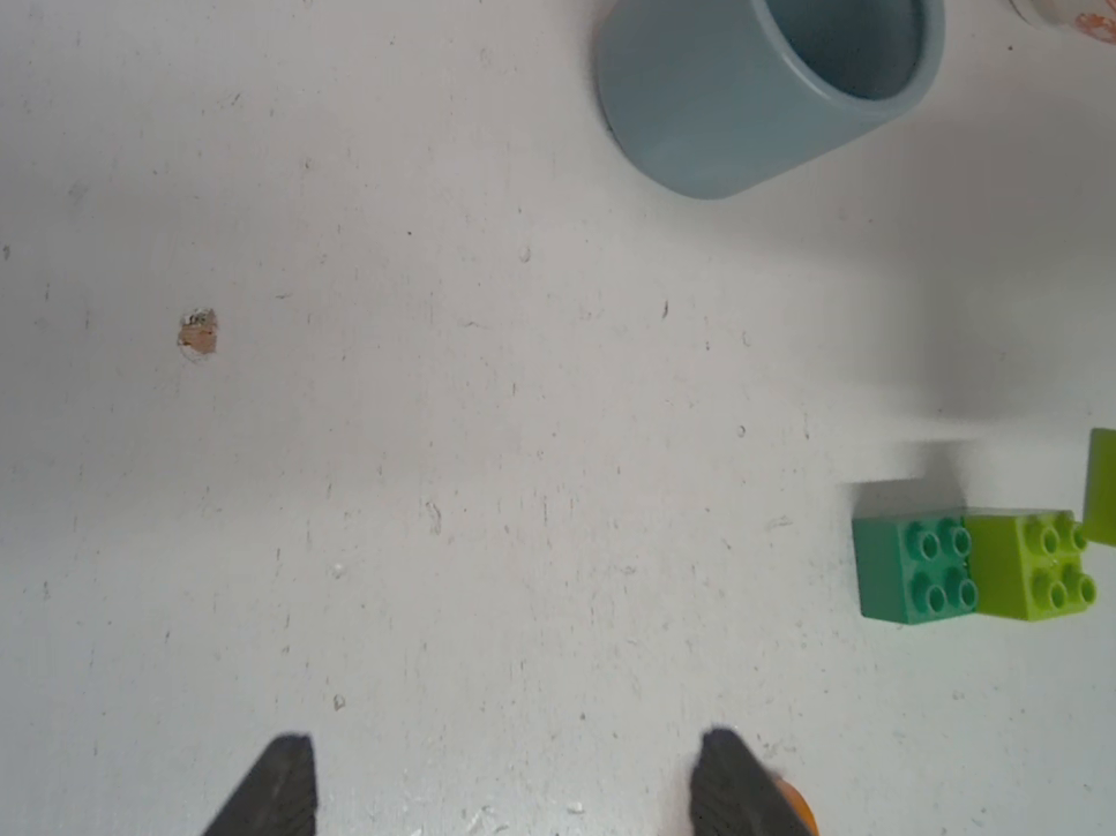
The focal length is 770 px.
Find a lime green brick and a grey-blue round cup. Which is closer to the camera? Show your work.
Lime green brick: at (1026, 551), depth ~ 25.9 cm
Grey-blue round cup: at (772, 42), depth ~ 19.7 cm
Comparison: 19.7 < 25.9
Closer to the camera: grey-blue round cup
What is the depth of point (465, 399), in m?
0.226
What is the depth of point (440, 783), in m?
0.205
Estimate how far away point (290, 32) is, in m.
0.223
